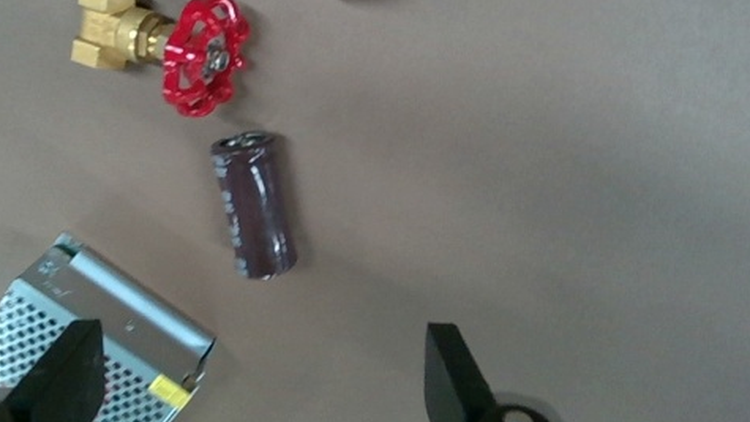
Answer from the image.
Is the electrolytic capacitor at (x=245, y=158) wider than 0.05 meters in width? No.
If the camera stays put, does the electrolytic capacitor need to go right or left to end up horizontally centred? Right.
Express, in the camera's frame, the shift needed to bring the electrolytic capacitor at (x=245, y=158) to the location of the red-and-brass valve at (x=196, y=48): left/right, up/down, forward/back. 0.016 meters left / 0.044 meters up / 0.027 meters back.
